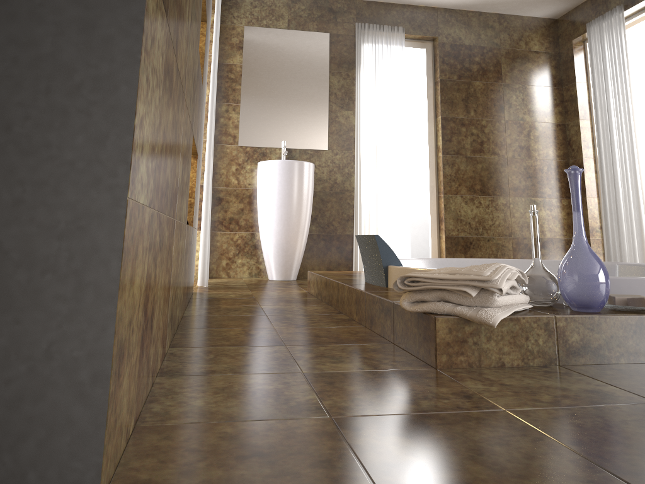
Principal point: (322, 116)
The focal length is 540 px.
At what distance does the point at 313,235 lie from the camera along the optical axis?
179 inches

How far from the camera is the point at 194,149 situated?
256 cm

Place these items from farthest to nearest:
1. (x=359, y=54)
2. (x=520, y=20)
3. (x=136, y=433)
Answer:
(x=520, y=20) > (x=359, y=54) > (x=136, y=433)

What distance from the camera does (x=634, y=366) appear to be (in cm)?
141

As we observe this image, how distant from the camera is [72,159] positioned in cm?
71

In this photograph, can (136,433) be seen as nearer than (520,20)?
Yes

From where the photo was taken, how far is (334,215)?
181 inches

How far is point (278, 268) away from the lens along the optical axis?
4.10 meters

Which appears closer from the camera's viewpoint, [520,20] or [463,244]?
[463,244]

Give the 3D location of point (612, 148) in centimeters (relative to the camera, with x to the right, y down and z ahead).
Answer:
(241, 26, 452)

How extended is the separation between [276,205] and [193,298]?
1361 mm

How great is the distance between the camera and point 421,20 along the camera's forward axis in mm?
5157

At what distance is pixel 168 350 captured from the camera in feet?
4.99

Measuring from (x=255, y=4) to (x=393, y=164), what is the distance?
6.16 feet

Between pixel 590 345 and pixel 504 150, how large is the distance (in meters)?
3.74

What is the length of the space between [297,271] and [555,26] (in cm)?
350

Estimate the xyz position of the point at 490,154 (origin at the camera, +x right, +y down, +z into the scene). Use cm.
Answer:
(155, 34, 500)

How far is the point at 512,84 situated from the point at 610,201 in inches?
53.3

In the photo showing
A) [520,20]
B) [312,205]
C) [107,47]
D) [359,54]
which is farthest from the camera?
[520,20]

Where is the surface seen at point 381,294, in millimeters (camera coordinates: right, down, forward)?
(207, 624, 1910)

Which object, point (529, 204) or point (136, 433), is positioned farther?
point (529, 204)

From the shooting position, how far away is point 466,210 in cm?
483

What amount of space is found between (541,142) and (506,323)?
4049 millimetres
